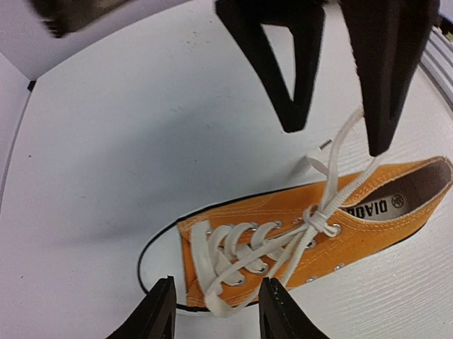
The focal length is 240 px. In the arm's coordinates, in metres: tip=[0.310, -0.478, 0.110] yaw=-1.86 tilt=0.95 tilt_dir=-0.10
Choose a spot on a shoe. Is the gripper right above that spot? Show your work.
Shoe: at (296, 234)
Going straight down, the gripper lands at: (244, 284)
Offset right in the picture ≈ 0.034 m
Offset up in the picture ≈ 0.026 m
Picture right, in the arm's axes = (cos(yaw), sin(yaw)) = (cos(-1.86), sin(-1.86)) = (-0.285, -0.958)
Picture up, in the arm's axes = (-sin(yaw), cos(yaw)) = (0.958, -0.285)
Move = offset right * picture right + offset up * picture up = 0.034 * (-0.285, -0.958) + 0.026 * (0.958, -0.285) = (0.015, -0.040) m
Goal = tip + move = (0.310, -0.478) + (0.015, -0.040) = (0.325, -0.518) m
Distance to move = sqrt(0.015^2 + (-0.040)^2) = 0.043 m
Lined up (within 0.02 m)? 0.043 >= 0.02, so no
